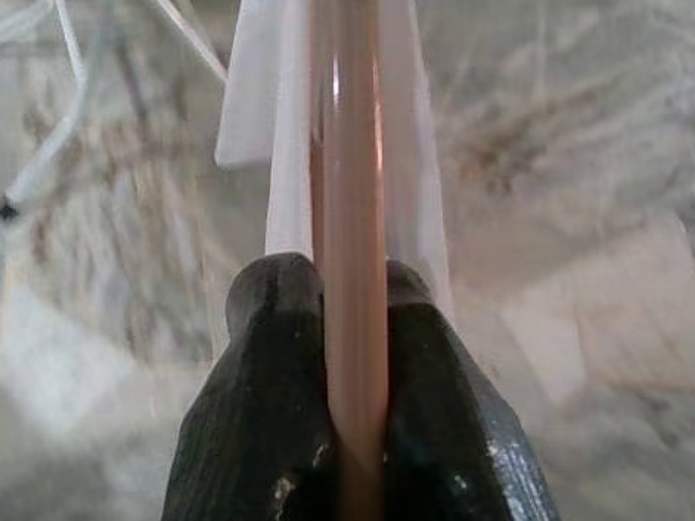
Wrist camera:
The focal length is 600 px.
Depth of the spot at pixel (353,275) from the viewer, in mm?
I'd estimate 63 mm.
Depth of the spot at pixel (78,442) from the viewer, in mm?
I'd estimate 796 mm.
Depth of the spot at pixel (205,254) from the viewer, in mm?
I'd estimate 968 mm.
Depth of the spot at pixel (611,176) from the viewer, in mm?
I'd estimate 1121 mm.
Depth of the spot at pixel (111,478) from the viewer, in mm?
I'd estimate 774 mm.
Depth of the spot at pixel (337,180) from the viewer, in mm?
I'd estimate 65 mm.
